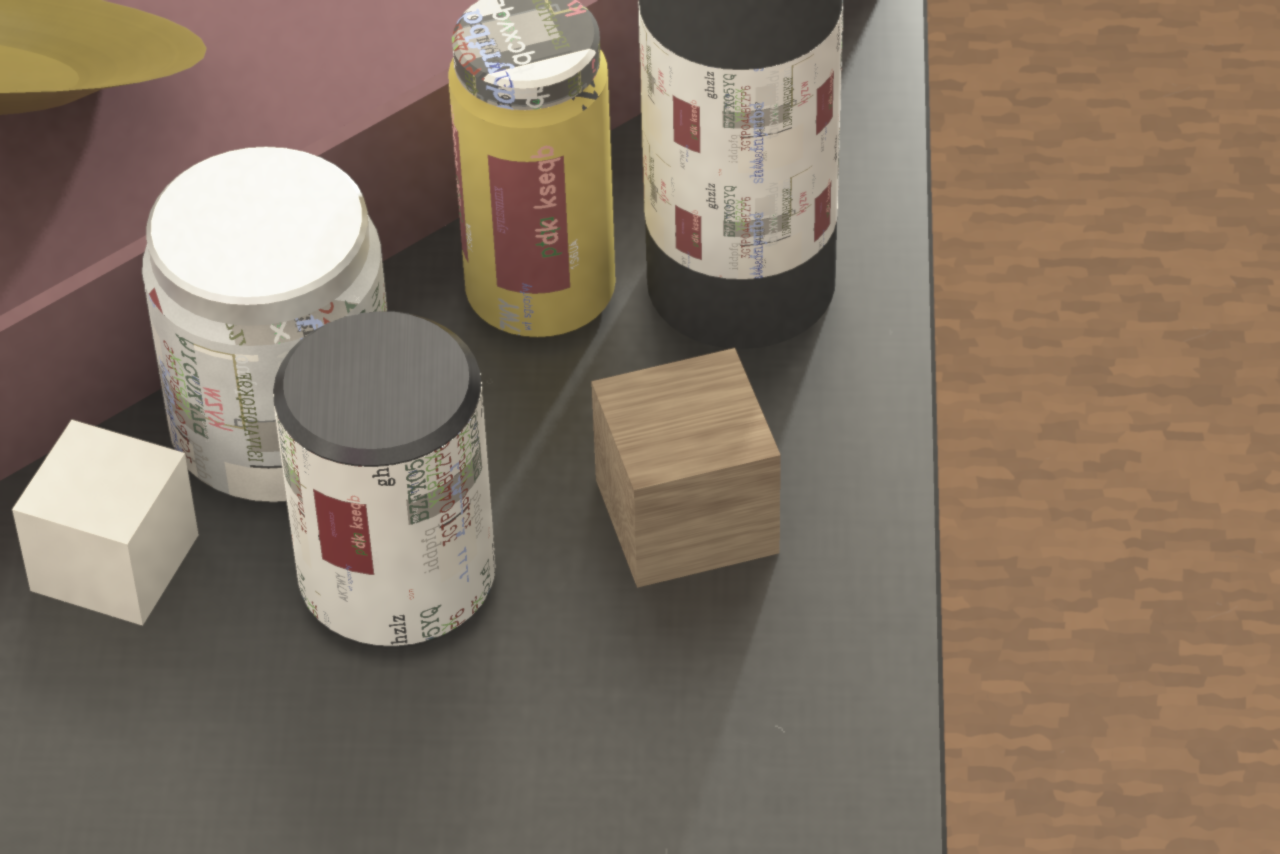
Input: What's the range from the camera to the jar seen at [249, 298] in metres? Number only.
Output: 1.37
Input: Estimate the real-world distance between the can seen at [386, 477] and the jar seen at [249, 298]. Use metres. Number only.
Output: 0.09
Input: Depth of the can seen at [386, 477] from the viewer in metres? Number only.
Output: 1.33
